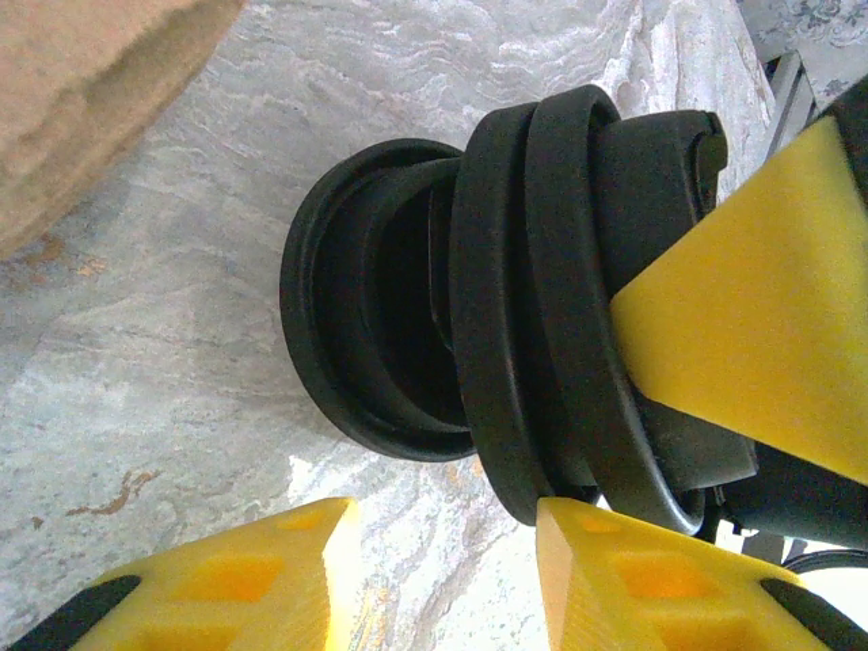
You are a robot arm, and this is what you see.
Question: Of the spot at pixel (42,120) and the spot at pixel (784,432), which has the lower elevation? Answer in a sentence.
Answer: The spot at pixel (42,120) is lower.

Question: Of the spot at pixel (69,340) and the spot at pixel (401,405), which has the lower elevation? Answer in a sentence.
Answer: The spot at pixel (69,340) is lower.

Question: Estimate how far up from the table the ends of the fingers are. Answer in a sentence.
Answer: I'd estimate 4.8 cm.

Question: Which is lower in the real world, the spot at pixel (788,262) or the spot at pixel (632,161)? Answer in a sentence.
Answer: The spot at pixel (632,161) is lower.

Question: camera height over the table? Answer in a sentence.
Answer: The camera is at 12.2 cm.

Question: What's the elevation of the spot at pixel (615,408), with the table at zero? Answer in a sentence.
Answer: It's 7.9 cm up.

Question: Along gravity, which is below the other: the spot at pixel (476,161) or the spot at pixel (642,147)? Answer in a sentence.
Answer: It's the spot at pixel (476,161).

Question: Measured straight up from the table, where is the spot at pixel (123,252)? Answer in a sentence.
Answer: It's 0.0 cm up.

